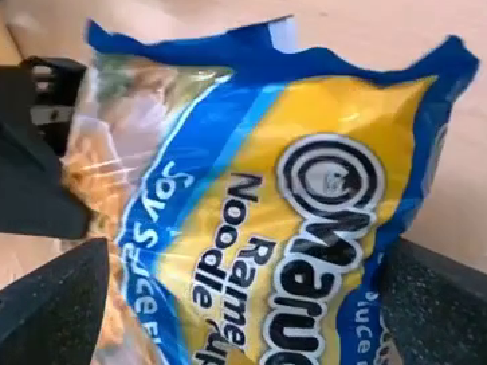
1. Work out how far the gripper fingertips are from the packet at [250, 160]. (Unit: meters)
0.027 m
